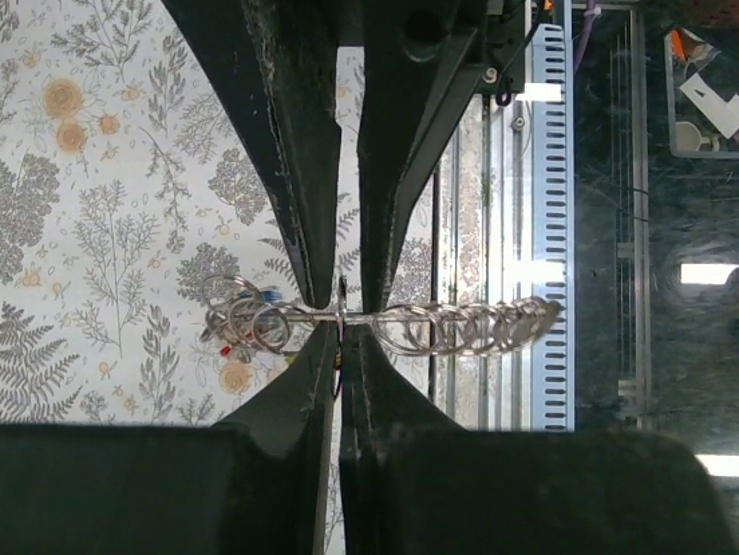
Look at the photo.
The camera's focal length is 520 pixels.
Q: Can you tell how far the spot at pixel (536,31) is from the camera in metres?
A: 0.513 m
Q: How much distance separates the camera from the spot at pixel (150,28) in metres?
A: 0.502 m
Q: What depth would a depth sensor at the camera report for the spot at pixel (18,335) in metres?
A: 0.475 m
